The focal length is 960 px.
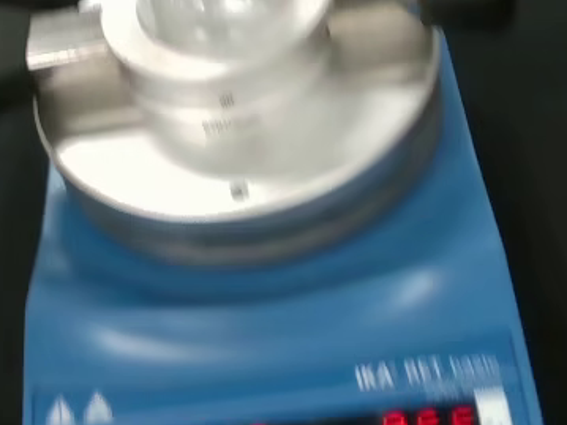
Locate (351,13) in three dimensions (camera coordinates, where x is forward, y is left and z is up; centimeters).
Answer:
(30.9, -2.2, 6.4)

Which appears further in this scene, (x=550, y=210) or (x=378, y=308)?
(x=550, y=210)

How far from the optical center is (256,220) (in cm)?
30.0

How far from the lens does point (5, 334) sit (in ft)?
1.250

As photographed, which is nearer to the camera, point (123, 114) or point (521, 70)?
point (123, 114)

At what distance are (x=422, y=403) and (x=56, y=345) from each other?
0.387 ft

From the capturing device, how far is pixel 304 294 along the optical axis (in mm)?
315

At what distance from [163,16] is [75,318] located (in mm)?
104

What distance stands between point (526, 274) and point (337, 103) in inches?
4.38

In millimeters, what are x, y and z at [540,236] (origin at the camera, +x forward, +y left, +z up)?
(379, -99, -9)

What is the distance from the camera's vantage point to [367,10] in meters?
0.309

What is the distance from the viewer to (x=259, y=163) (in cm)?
30.4

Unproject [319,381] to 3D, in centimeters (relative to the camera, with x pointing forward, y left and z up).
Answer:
(29.7, -1.1, -5.2)

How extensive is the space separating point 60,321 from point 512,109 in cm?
21.5

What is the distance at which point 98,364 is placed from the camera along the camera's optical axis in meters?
0.308

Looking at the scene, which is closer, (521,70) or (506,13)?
(506,13)

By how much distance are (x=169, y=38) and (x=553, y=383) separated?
0.582 feet

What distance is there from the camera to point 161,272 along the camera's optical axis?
323mm

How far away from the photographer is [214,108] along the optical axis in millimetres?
294

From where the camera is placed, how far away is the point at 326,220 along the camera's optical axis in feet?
1.012

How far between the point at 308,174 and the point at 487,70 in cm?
16.3
